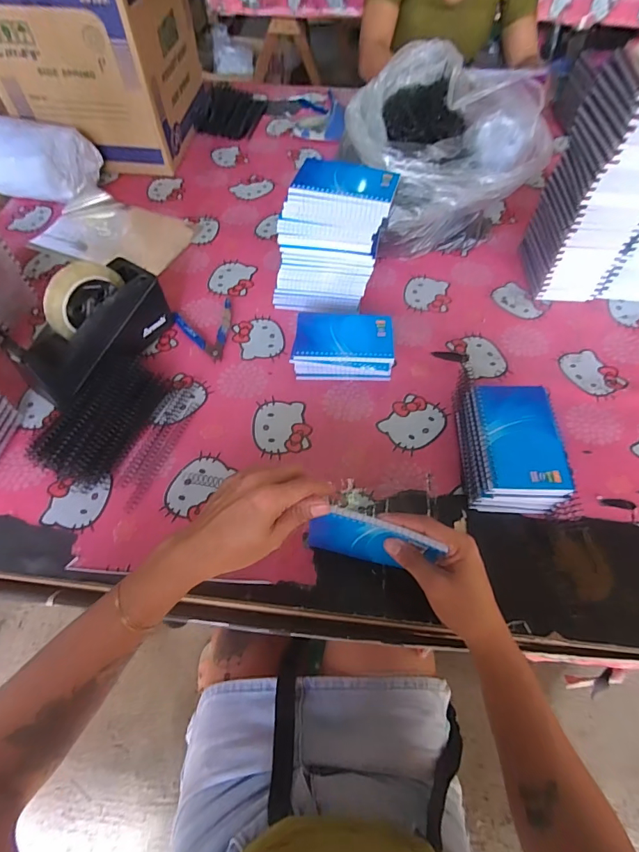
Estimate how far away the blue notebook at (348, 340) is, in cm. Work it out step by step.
Edge pixels: (295, 337), (393, 338)
Actual span parallel to the image plane ≈ 13.3 cm
Apparent span = sqrt((393 - 295)^2 + (338 - 337)^2) = 98 px
Focal length ≈ 420 px
Depth = focal length * actual span / apparent span = 420 * 13.3 / 98 = 57.0 cm
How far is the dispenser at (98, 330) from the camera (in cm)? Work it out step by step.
Edge pixels: (23, 373), (156, 278)
Actual span parallel to the image plane ≈ 21.3 cm
Apparent span = sqrt((156 - 23)^2 + (373 - 278)^2) = 163 px
Depth = focal length * actual span / apparent span = 420 * 21.3 / 163 = 54.9 cm
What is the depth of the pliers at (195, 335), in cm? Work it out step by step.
Edge pixels: (173, 313), (220, 359)
Actual span parallel to the image plane ≈ 9.7 cm
Apparent span = sqrt((220 - 173)^2 + (359 - 313)^2) = 66 px
Depth = focal length * actual span / apparent span = 420 * 9.7 / 66 = 61.7 cm
